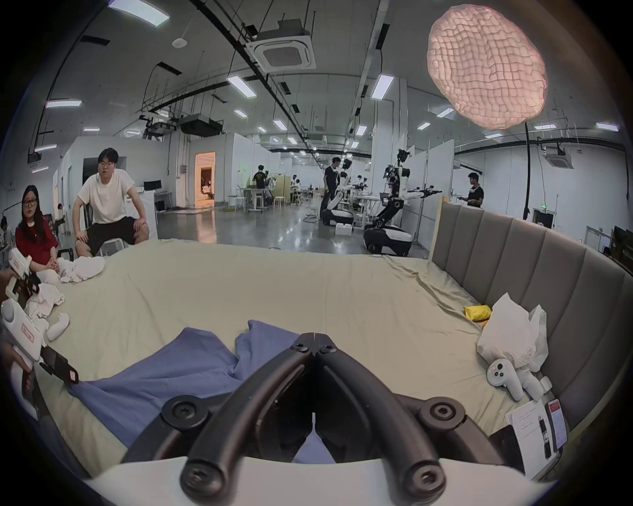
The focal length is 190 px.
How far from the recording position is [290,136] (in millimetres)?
6249

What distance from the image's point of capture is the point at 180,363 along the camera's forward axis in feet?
0.90

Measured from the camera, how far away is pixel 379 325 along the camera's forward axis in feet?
1.51

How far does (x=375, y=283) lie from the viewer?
68.2 centimetres

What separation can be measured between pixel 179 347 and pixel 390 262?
905 mm

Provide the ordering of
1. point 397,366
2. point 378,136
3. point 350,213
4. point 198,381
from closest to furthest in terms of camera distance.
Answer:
point 198,381 → point 397,366 → point 350,213 → point 378,136

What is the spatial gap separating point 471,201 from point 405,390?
4.11 metres

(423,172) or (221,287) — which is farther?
(423,172)

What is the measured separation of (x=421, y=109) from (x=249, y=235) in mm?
6735

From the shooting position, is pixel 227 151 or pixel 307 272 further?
pixel 227 151

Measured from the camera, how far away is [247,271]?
703 mm

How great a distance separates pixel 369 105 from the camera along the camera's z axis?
187.14 inches

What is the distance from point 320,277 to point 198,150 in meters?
7.68

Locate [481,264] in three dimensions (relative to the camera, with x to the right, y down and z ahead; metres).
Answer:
(0.639, 0.044, 0.538)

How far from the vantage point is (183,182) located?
5555 mm

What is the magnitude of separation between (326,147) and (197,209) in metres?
5.12

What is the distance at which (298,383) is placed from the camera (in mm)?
74

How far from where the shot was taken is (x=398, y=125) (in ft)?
14.89

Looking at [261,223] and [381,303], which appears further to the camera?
[261,223]

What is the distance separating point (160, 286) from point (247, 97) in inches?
203.69

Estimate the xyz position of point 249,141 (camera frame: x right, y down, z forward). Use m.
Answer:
(-2.584, -4.283, 6.043)

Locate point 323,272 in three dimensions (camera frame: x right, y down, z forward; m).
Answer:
(0.029, 0.079, 0.747)

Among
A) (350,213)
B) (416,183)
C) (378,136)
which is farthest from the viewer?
(378,136)
